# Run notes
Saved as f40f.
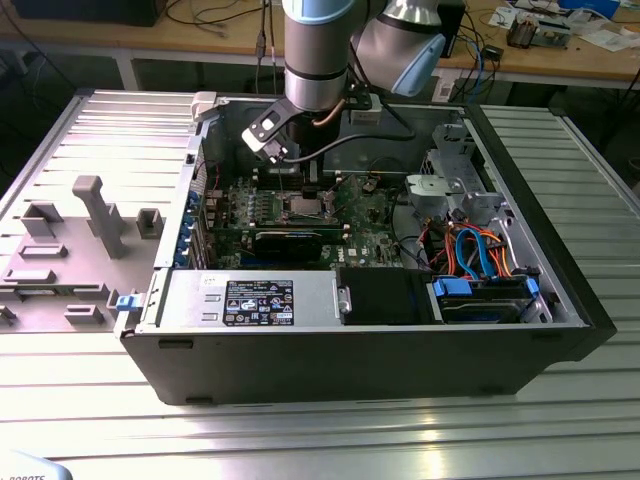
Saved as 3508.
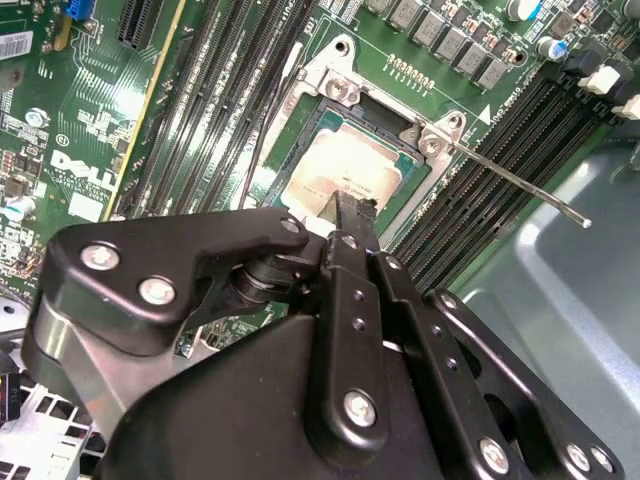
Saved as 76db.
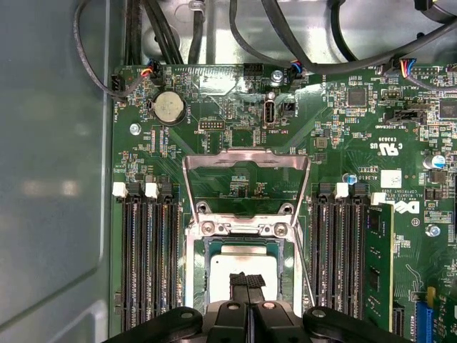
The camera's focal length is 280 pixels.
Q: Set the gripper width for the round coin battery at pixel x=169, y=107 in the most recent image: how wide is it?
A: 21 mm
